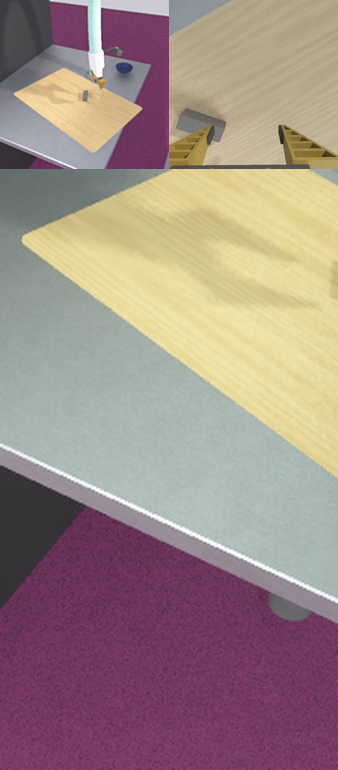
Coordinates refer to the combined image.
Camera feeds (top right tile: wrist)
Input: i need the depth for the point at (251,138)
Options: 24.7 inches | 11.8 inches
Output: 11.8 inches
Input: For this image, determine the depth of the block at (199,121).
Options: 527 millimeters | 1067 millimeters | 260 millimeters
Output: 260 millimeters
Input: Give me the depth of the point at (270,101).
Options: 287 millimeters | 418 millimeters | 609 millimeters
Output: 287 millimeters
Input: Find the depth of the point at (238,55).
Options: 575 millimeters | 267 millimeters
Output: 267 millimeters
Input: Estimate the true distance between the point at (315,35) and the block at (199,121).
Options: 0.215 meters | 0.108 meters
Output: 0.215 meters
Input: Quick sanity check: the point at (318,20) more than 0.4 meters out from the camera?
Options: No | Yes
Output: No
